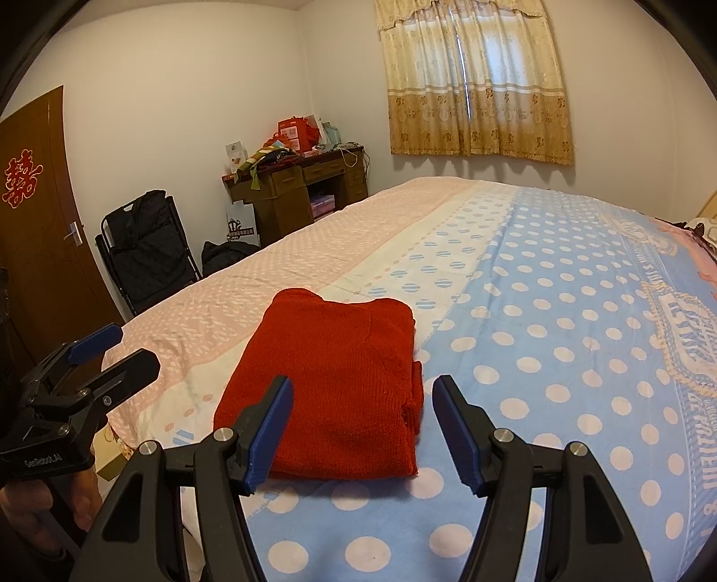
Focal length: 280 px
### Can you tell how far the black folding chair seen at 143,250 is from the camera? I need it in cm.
~129.0 centimeters

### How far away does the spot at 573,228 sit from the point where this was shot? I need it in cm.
~58.5 centimeters

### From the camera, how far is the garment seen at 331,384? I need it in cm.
~20.2 centimeters

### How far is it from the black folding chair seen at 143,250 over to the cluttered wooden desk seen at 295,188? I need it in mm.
~1103 millimeters

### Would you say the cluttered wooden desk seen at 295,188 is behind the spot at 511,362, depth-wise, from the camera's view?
yes

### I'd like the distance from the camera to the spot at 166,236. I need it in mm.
~1396 millimeters

